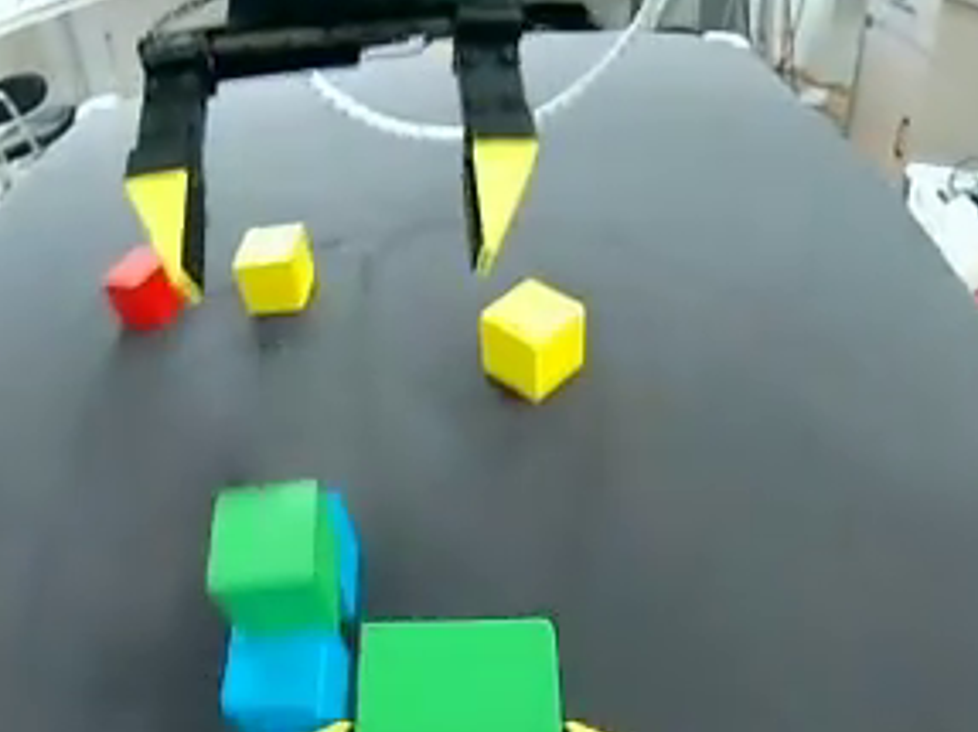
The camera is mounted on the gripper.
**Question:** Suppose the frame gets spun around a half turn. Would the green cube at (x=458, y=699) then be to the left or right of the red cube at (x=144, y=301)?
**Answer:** left

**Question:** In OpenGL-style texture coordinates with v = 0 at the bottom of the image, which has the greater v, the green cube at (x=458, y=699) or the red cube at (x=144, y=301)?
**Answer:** the red cube

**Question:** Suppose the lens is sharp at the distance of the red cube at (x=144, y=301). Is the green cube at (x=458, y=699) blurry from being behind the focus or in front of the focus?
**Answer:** in front of the focus

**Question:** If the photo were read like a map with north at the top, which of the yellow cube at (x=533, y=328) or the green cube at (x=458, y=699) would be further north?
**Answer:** the yellow cube

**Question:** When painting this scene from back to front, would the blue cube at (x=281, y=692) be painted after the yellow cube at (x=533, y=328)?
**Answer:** yes

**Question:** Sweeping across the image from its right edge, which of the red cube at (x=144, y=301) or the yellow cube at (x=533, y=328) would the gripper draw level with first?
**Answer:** the yellow cube

